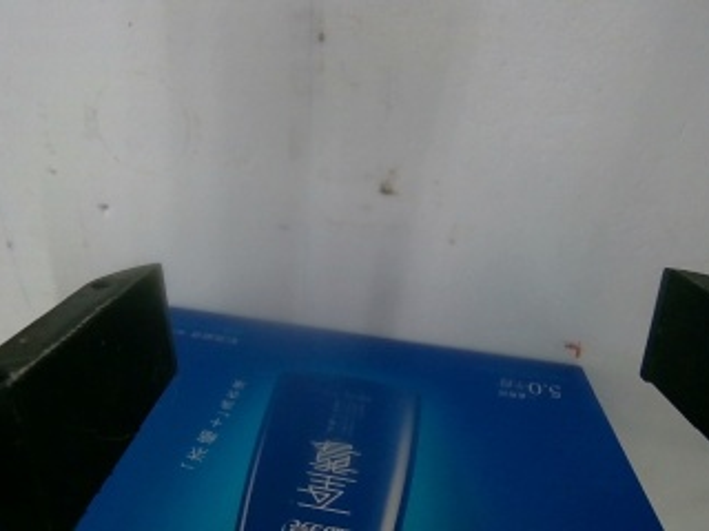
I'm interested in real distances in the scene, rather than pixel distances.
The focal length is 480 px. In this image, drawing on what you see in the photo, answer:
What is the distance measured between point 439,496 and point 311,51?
7.70 inches

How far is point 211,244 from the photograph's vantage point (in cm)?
26.4

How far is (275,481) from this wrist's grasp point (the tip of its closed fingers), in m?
0.103

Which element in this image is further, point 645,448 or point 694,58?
point 645,448

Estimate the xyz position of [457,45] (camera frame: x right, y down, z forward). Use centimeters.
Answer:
(4.6, -9.8, 21.1)

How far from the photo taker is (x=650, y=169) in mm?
221

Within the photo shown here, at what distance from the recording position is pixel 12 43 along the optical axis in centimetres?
23.5

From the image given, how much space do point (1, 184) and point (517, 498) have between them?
0.997ft

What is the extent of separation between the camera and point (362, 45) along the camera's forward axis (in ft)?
0.708

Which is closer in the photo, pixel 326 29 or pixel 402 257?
pixel 326 29

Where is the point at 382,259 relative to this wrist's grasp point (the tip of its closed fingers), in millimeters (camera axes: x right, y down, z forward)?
(3, -9, 143)

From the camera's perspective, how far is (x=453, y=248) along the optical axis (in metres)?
0.248

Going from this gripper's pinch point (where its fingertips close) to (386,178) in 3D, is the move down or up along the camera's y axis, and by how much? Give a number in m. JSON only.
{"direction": "up", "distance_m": 0.050}

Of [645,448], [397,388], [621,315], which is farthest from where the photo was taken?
[645,448]

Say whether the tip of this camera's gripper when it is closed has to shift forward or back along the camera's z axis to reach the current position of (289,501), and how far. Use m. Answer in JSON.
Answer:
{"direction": "forward", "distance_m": 0.055}

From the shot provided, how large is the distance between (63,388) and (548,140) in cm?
21.6

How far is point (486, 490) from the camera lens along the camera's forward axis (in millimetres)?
180

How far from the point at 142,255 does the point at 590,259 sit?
242 mm

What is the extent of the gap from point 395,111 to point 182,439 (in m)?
0.170

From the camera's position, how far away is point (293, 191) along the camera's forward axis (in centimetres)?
24.6

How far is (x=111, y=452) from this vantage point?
78 mm

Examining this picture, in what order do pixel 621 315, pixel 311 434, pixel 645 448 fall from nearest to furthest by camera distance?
pixel 311 434
pixel 621 315
pixel 645 448

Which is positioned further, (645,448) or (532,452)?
(645,448)

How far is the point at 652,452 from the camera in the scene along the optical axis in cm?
28.3

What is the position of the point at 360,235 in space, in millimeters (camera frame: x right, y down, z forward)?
(3, -16, 251)

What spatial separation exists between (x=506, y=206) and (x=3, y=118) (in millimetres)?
265

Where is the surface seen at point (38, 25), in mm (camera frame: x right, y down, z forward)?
(-152, -116, 230)
